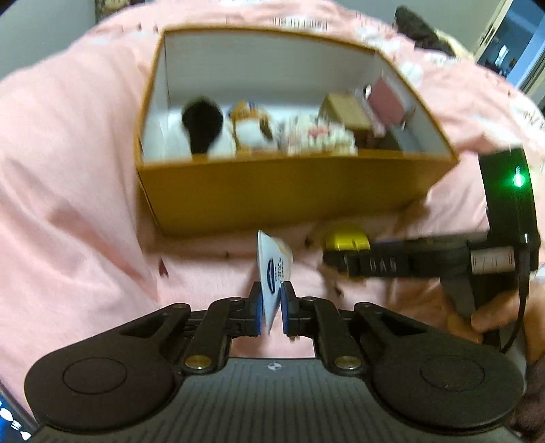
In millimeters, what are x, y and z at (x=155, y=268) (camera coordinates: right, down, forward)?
(-102, 35, 202)

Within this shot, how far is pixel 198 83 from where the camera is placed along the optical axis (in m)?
0.295

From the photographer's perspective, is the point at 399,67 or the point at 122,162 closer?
the point at 122,162

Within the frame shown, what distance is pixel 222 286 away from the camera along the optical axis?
0.700ft

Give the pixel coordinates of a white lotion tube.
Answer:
[274, 269]

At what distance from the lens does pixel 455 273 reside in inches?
5.02

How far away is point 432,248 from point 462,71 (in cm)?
76.8

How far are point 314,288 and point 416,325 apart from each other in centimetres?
17.7

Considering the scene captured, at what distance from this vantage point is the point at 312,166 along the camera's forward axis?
0.170 meters

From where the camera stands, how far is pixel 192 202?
17.9cm

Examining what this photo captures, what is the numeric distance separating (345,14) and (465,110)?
26.71 inches

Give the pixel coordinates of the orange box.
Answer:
(272,201)

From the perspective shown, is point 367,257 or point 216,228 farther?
point 216,228

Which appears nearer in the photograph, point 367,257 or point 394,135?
point 367,257

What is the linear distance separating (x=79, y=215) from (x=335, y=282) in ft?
0.764

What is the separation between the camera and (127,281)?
0.483 ft

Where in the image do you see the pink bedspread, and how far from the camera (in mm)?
(68,170), 114 mm

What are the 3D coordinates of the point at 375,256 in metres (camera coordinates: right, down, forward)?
(0.070, 0.020, 0.165)

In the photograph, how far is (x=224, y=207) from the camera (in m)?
0.198

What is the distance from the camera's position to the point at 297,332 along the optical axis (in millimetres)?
96
